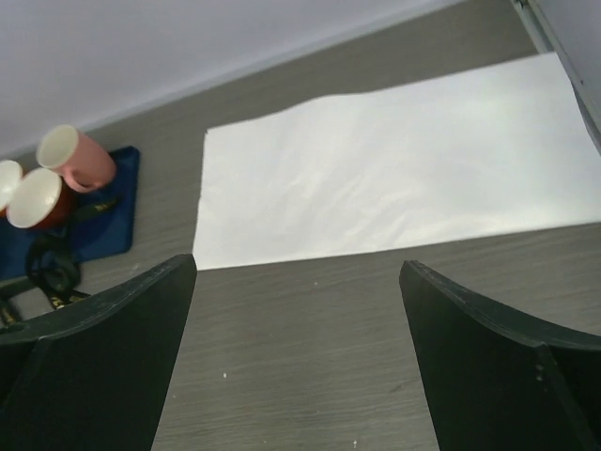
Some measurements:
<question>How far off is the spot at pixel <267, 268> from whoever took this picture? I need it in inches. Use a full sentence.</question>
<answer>The photo places the spot at pixel <267, 268> at a depth of 20.7 inches.</answer>
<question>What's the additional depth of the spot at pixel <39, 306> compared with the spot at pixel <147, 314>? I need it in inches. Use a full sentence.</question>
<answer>How much farther the spot at pixel <39, 306> is than the spot at pixel <147, 314> from the camera: 20.4 inches.</answer>
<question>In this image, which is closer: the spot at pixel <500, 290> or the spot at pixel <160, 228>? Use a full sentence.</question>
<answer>Between the spot at pixel <160, 228> and the spot at pixel <500, 290>, the nearer to the camera turns out to be the spot at pixel <500, 290>.</answer>
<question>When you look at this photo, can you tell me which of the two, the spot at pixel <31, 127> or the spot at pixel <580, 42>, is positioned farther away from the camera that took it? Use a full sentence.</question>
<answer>Of the spot at pixel <31, 127> and the spot at pixel <580, 42>, the one with the larger depth is the spot at pixel <31, 127>.</answer>
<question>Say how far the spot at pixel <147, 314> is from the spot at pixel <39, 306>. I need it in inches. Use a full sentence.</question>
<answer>The vector from the spot at pixel <147, 314> to the spot at pixel <39, 306> has a length of 26.2 inches.</answer>
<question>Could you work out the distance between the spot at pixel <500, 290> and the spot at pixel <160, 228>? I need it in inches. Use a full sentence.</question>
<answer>Taking depth into account, the spot at pixel <500, 290> and the spot at pixel <160, 228> are 19.9 inches apart.</answer>
